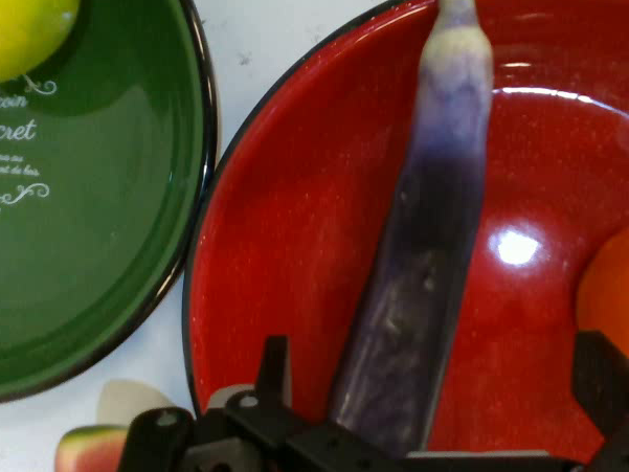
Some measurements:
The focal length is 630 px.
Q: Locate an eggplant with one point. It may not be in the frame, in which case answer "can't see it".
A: 426,273
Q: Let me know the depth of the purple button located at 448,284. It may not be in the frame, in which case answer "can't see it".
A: can't see it
